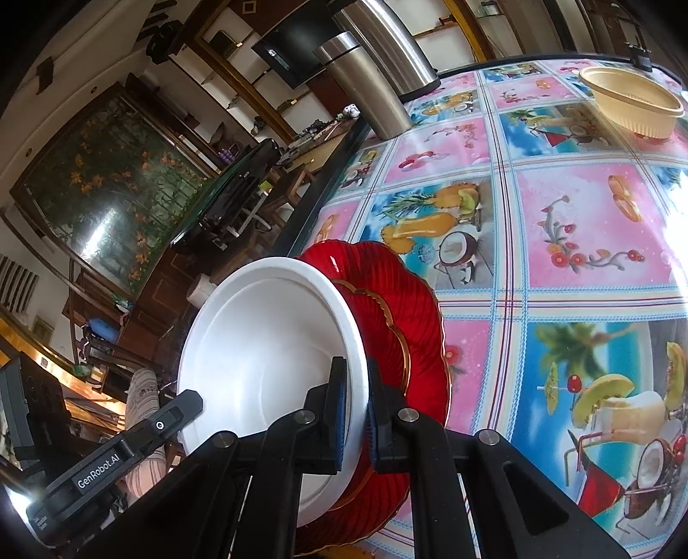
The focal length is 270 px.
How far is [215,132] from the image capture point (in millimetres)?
2644

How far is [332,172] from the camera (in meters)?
0.39

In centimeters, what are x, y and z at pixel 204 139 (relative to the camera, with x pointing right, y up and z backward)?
(-191.1, 203.1, -260.3)

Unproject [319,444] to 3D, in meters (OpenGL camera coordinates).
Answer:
(-0.010, -0.045, -0.071)

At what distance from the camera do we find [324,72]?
5.941 ft

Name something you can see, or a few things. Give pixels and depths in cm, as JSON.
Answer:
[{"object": "white plate", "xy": [262, 357], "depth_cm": 17.6}, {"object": "red plates", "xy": [404, 309], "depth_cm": 13.0}]

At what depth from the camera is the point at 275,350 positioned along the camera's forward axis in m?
0.17

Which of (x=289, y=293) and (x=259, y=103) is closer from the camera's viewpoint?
(x=289, y=293)

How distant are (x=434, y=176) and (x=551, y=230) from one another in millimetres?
135

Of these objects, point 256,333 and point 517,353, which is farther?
point 256,333

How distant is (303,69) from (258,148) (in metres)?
1.07

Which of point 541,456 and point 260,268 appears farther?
point 260,268

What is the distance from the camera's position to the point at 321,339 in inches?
6.04

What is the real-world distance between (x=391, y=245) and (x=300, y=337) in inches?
4.31

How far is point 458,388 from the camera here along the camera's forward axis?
5.04 inches

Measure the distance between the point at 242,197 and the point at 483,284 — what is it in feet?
5.58

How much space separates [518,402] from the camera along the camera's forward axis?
105mm

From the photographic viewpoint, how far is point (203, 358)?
6.57 inches
